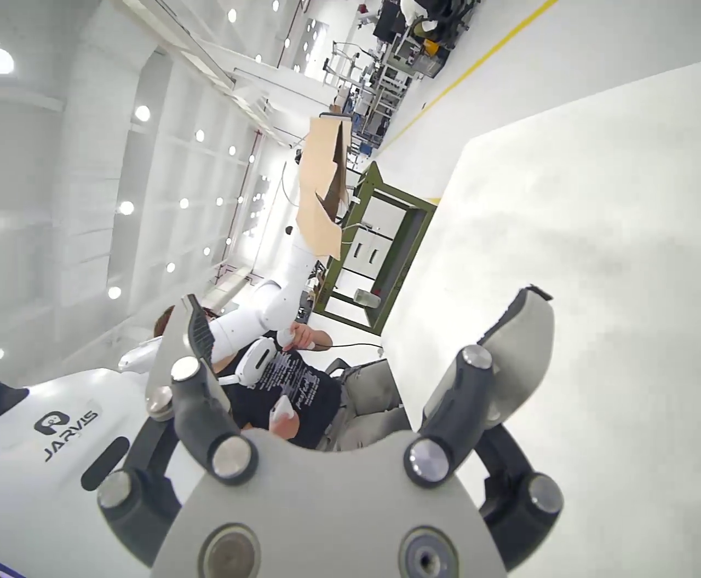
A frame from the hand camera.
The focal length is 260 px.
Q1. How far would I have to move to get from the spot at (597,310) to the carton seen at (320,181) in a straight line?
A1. 32.3 cm

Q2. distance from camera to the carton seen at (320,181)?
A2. 30.9 cm

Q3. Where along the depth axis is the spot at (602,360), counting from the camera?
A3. 22.2 cm

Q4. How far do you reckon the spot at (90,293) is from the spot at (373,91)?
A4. 623.0 cm

